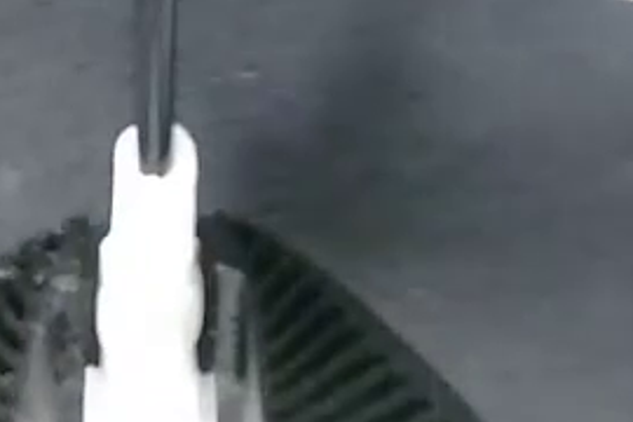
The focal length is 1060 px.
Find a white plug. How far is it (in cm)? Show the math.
Position in the image: (151, 399)
Edges: (97, 303), (202, 303)
Apparent size = 202 - 97 = 105 px
Actual size ≈ 1.2 cm
Depth = focal length × actual size / apparent size = 1060 × 1.2 / 105 = 12.1 cm
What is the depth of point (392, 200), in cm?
14.5
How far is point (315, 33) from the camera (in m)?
0.131
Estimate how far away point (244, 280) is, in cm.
11.8
